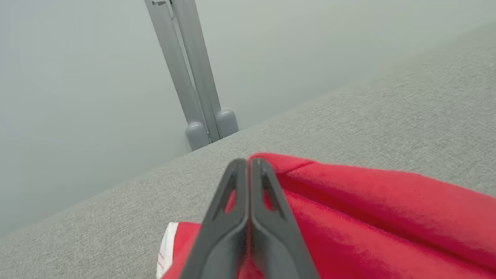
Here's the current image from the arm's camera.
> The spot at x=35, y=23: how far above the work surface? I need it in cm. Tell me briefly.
It's 14.6 centimetres up.
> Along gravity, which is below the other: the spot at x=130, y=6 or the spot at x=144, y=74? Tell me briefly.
The spot at x=144, y=74 is lower.
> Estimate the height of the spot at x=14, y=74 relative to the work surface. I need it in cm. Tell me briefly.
It's 8.8 centimetres up.
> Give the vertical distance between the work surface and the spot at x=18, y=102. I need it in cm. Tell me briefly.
Its height is 4.7 centimetres.
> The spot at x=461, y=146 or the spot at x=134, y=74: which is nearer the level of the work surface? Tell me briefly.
It's the spot at x=461, y=146.
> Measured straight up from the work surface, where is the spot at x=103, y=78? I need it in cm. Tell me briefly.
Its height is 3.7 centimetres.
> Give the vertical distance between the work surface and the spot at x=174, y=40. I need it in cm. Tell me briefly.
Its height is 5.7 centimetres.
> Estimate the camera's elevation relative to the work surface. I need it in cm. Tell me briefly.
It's 19.4 centimetres up.
